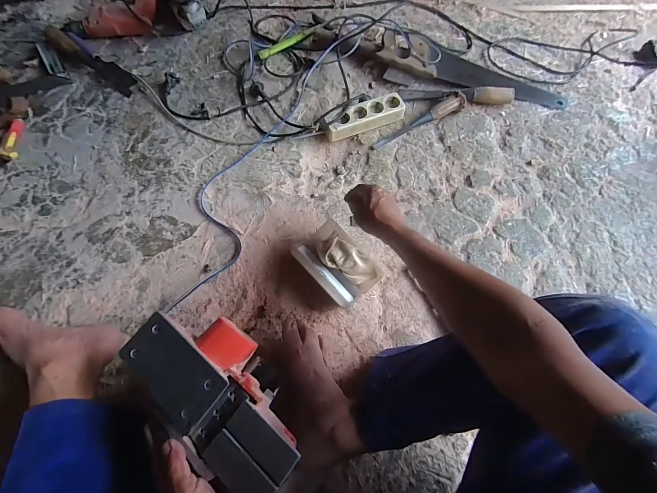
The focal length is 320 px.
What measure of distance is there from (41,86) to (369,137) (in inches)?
32.49

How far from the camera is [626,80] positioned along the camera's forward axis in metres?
0.864

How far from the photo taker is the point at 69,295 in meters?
0.581

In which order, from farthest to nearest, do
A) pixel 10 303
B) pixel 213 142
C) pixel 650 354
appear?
pixel 213 142
pixel 10 303
pixel 650 354

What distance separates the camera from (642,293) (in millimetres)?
618

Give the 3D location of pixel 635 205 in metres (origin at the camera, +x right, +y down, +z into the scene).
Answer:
(0.675, -0.090, 0.696)

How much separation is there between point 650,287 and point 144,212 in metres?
1.025

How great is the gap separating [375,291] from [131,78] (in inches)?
31.89

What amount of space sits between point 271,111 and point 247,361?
599 millimetres

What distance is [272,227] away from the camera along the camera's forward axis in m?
0.656

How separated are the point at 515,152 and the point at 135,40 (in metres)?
1.045

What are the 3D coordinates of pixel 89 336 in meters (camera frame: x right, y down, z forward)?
(-0.388, 0.147, 0.515)

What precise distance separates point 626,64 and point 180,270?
4.157 feet

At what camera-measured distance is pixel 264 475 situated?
34.3 centimetres

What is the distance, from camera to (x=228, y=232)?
64.6 centimetres

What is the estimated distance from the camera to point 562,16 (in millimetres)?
984

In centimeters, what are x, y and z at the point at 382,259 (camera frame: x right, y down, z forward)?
(11.2, 2.7, 65.3)

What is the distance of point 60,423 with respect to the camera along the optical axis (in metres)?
0.401

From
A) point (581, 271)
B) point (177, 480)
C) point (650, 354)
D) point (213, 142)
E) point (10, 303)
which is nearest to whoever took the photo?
point (650, 354)

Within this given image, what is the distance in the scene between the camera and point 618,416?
0.709 feet

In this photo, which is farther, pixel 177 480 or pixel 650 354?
pixel 177 480

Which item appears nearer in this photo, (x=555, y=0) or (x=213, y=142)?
(x=213, y=142)

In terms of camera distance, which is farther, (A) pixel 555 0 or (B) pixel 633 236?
(A) pixel 555 0
